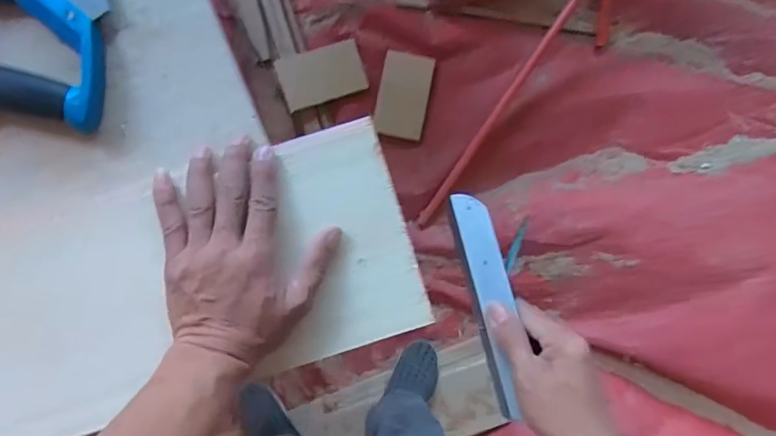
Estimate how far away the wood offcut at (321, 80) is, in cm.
121.2
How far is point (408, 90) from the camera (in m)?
1.214
